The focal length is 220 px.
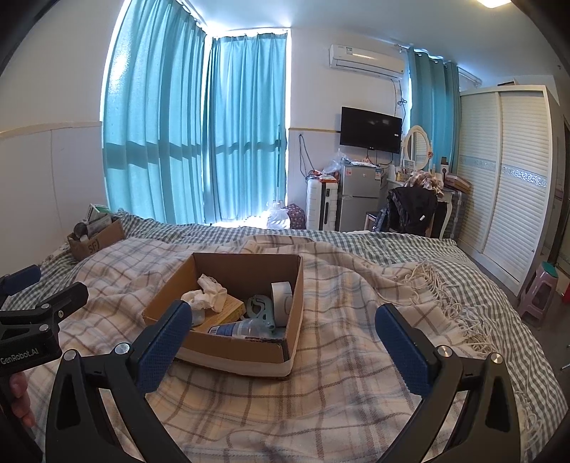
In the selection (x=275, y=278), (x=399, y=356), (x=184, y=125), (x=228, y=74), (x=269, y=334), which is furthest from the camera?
(x=228, y=74)

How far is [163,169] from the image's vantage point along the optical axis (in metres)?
1.459

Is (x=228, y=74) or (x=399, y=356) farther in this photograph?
(x=228, y=74)

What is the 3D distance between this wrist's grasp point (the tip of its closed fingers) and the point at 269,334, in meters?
0.212

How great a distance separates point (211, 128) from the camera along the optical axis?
2.172 m

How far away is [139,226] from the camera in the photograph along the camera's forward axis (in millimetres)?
748

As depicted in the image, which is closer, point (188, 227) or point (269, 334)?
point (269, 334)

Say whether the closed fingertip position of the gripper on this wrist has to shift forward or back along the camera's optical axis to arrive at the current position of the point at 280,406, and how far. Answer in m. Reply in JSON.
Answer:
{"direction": "forward", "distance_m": 0.102}

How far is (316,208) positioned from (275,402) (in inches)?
76.33

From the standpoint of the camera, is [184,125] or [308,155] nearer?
[184,125]

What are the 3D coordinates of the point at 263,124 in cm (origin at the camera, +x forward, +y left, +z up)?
(223.7, 24.1, 129.9)

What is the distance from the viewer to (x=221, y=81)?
1.997 meters

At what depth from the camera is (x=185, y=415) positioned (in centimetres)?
20.7

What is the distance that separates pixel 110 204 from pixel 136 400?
1.286m

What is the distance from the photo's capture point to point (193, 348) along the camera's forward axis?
10.11 inches

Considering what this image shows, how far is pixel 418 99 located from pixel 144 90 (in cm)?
278.9

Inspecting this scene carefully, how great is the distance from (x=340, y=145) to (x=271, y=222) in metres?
1.169

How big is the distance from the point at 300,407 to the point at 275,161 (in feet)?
8.047

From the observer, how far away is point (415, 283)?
0.415m

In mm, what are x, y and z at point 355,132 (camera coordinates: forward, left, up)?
(2082, -755, 1149)

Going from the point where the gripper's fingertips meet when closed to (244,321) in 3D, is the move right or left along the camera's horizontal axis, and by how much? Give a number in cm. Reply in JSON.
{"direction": "left", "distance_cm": 5.7}

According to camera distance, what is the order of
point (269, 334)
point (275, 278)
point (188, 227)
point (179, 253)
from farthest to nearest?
point (188, 227), point (179, 253), point (275, 278), point (269, 334)

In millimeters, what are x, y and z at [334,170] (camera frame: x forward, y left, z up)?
(2122, -504, 697)

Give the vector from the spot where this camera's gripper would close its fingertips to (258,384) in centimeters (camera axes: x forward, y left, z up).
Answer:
(13.8, 3.9, -17.5)

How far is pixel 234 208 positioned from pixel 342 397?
2.536 meters

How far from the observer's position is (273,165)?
2.422 meters

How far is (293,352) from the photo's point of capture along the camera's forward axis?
0.267 m
